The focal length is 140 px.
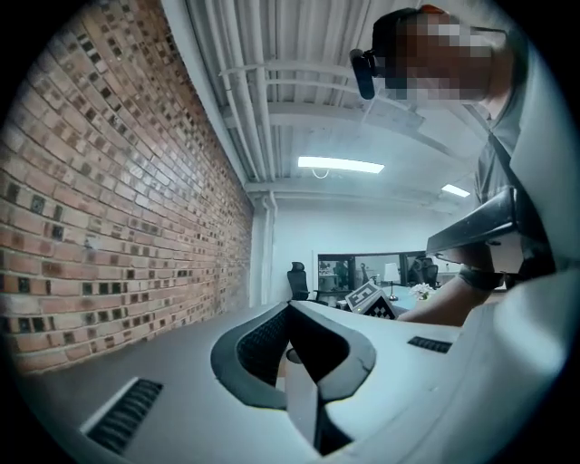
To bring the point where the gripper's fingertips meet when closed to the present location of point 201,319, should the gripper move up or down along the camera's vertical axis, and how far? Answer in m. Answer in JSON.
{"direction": "down", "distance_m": 0.739}

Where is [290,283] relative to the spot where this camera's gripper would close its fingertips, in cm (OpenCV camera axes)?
(-0.2, 87.4, 211.3)

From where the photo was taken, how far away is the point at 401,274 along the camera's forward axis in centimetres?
290.2

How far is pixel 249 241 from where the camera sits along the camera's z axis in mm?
2640

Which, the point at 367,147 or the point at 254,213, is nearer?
the point at 367,147

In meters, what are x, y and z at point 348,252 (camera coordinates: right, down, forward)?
(1.261, 0.511, 2.791)

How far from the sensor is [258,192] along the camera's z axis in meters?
2.43

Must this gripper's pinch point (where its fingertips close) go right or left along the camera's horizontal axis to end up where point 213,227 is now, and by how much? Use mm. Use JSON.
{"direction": "left", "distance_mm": 779}

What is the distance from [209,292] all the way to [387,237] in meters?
3.61

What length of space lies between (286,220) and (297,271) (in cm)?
106.4

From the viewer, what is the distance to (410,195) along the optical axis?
2.50 m

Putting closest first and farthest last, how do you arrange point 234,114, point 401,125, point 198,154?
point 198,154, point 234,114, point 401,125

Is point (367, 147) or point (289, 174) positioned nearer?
point (367, 147)

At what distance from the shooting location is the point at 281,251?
8.752 feet

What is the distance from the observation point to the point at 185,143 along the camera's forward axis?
2.420ft

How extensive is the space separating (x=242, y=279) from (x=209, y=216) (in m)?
1.37

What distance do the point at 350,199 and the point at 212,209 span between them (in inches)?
94.81

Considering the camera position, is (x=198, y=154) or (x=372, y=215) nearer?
(x=198, y=154)

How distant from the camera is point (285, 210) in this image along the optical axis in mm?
2907

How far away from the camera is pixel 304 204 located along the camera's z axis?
296.7 centimetres

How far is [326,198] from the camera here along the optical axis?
255.5 centimetres

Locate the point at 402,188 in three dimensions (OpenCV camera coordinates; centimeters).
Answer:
(261.6, -92.7, 257.2)

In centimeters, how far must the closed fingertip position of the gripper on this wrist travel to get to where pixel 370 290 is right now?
17.5

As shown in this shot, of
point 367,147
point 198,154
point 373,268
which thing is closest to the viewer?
point 198,154

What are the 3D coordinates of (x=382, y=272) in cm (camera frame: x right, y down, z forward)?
(225.1, 106.0, 285.7)

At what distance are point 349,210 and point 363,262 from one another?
1.25 metres

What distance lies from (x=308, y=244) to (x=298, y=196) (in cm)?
98.9
